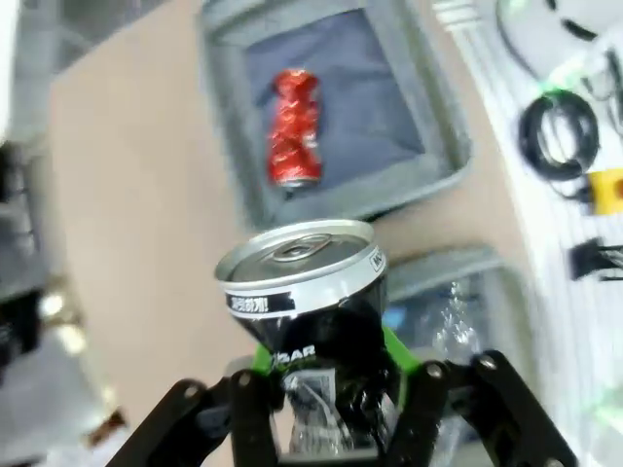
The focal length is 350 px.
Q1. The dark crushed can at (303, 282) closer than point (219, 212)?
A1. Yep.

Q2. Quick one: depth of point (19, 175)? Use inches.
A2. 60 in.

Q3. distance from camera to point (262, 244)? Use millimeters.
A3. 139 mm.

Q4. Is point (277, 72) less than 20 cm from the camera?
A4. Nope.

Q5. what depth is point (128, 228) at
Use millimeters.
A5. 429 mm.

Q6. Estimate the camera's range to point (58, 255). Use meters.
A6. 1.45 m.

